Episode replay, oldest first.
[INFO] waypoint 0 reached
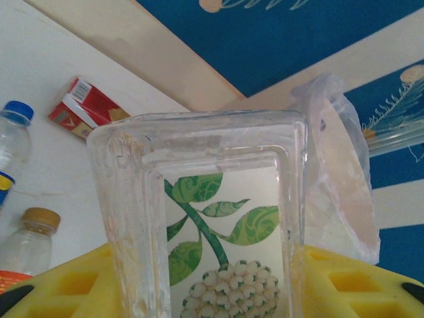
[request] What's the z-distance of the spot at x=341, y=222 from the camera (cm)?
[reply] I'd say 30.1 centimetres.
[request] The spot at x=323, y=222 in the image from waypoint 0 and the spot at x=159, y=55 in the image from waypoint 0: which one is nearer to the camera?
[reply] The spot at x=323, y=222 in the image from waypoint 0 is closer.
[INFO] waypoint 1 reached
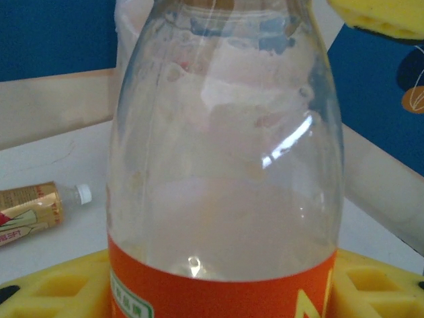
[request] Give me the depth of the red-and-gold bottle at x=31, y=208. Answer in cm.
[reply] Around 34.9 centimetres.
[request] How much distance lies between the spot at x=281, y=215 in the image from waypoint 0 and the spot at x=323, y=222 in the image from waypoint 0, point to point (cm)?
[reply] They're about 26.8 centimetres apart.
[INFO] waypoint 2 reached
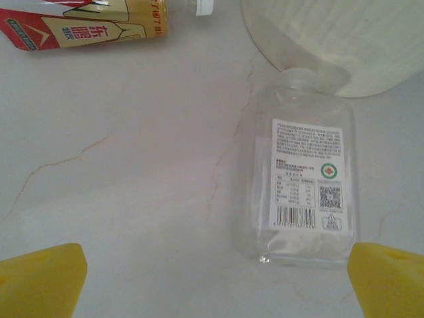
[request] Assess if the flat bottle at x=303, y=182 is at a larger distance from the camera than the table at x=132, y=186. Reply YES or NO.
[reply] NO.
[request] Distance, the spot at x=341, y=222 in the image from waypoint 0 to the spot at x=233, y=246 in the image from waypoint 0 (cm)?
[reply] Approximately 27.7 centimetres.
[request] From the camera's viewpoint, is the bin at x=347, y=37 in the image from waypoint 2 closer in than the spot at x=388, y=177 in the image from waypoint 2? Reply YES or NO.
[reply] YES.
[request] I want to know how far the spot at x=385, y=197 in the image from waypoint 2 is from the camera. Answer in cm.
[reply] About 25.8 centimetres.
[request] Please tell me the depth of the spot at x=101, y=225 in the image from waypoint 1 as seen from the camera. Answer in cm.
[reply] About 42.3 centimetres.
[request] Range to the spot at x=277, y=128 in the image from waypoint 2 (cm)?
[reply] The depth is 20.5 centimetres.
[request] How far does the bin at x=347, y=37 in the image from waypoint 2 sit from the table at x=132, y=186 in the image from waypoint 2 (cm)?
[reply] It's about 20.9 centimetres.
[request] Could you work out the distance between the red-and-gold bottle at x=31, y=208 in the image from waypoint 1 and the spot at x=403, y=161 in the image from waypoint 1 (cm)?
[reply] About 74.5 centimetres.
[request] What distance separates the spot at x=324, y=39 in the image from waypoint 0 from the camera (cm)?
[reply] The camera is 46.9 centimetres from the spot at x=324, y=39 in the image from waypoint 0.
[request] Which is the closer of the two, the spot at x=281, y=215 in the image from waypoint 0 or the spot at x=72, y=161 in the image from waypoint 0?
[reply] The spot at x=281, y=215 in the image from waypoint 0, it seems.
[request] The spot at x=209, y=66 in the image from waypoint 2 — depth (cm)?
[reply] It's about 26.9 centimetres away.
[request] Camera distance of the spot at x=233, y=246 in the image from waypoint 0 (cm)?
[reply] Depth: 6.9 centimetres.
